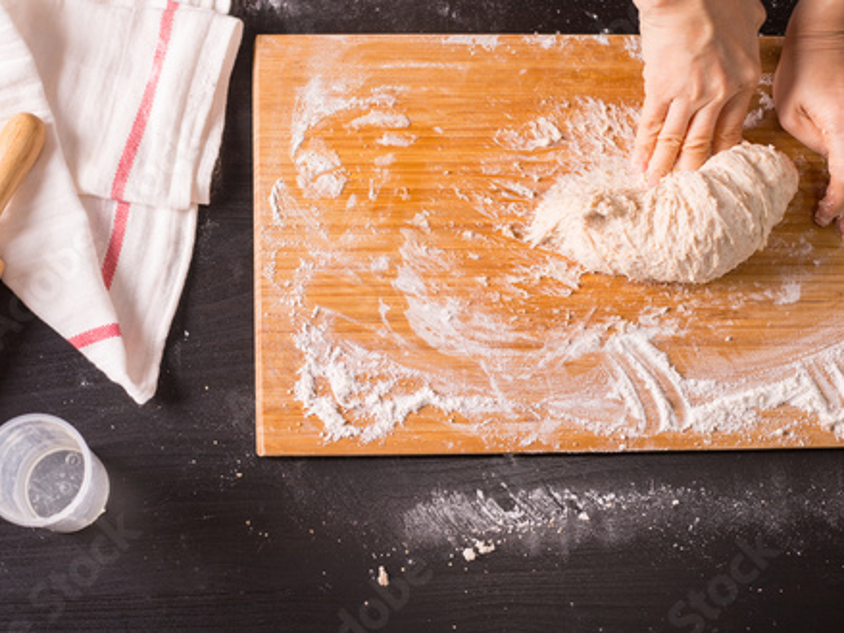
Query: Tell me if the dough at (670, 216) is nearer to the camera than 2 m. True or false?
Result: true
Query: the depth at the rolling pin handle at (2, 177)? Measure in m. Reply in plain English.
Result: I'd estimate 0.797 m.
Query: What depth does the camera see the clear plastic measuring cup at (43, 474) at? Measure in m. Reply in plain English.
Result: It's about 0.806 m away.
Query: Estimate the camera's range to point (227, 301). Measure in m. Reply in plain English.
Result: Roughly 0.841 m.
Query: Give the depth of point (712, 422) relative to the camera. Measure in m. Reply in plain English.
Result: Maybe 0.822 m.
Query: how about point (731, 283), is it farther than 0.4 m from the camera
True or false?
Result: true
